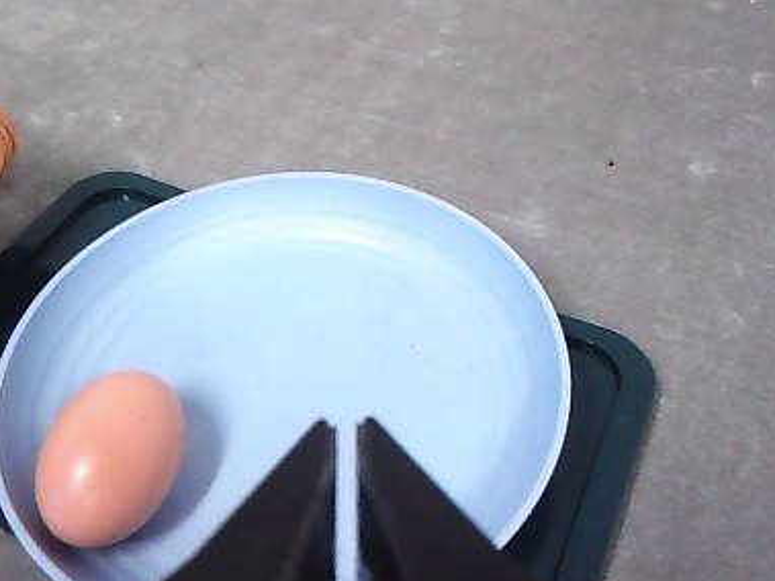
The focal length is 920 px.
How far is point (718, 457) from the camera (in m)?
0.329
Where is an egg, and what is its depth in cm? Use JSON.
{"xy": [113, 447], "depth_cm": 28.7}
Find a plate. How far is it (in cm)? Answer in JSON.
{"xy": [291, 299], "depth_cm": 37.2}
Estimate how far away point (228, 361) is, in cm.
35.3
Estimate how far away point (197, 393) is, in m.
0.344
